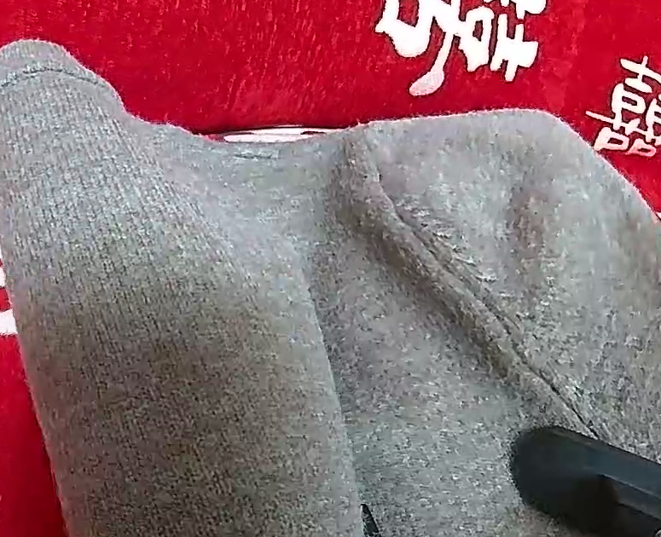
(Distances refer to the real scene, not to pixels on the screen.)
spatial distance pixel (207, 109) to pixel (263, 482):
39 centimeters
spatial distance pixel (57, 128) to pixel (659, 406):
16 centimeters
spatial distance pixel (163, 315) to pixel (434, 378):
7 centimeters
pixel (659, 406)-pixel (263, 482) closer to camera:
Pixel (263, 482)
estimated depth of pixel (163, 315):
9 centimeters
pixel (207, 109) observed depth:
42 centimeters
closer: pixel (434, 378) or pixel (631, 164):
Pixel (434, 378)
